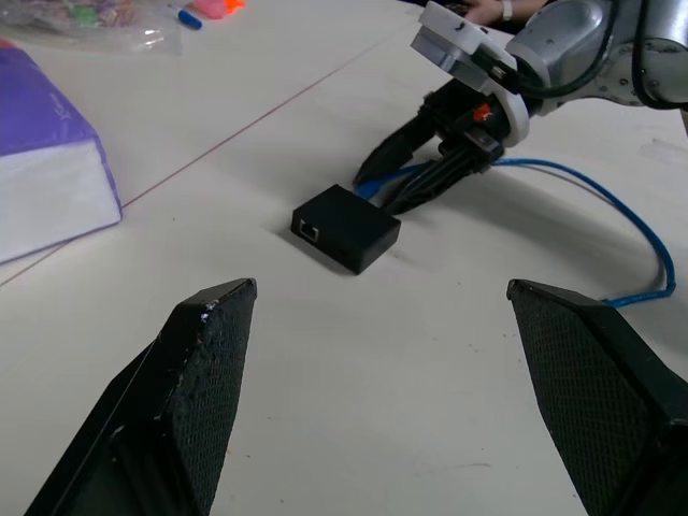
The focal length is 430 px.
- what is distance of the point at (481, 487) to the camera
A: 171 millimeters
B: 347 millimeters
- A: 171 millimeters
- Work out which of the point at (495, 135) and the point at (20, 131) is closer to the camera.
A: the point at (495, 135)
B: the point at (20, 131)
- B: the point at (20, 131)
- What depth does the camera see the point at (490, 205) at?
A: 540 millimeters
B: 316 millimeters
C: 185 millimeters
- B: 316 millimeters
- How far into the scene is the point at (503, 273), counting from the camera?
A: 165 millimeters
B: 268 millimeters
- B: 268 millimeters
